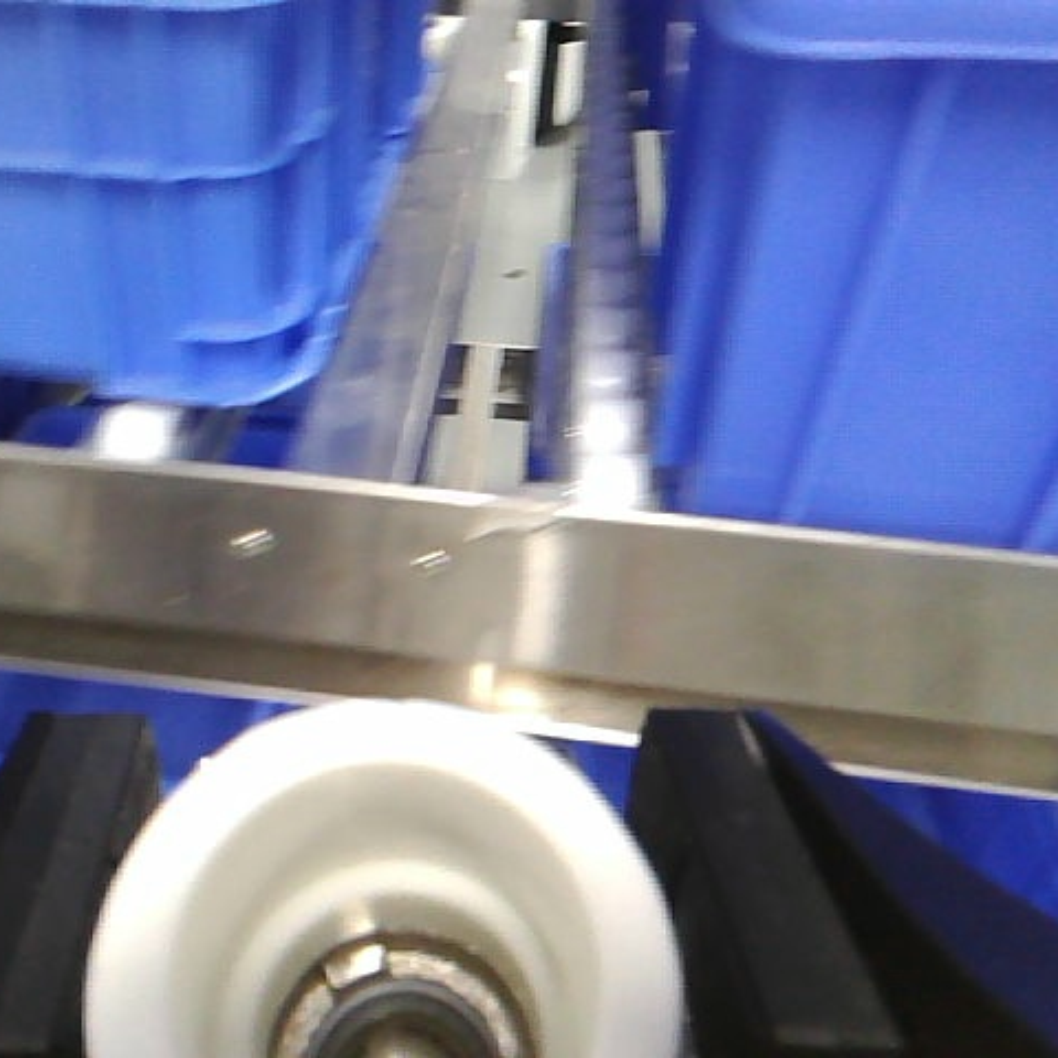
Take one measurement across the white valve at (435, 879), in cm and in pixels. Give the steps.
Actual span ≈ 4.3 cm
Opposite edges: (115, 879), (653, 879)
Span in pixels = 653 - 115 = 538 px
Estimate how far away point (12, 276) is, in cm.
35.5
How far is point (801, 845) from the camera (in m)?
0.088
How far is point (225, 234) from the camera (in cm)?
33.7
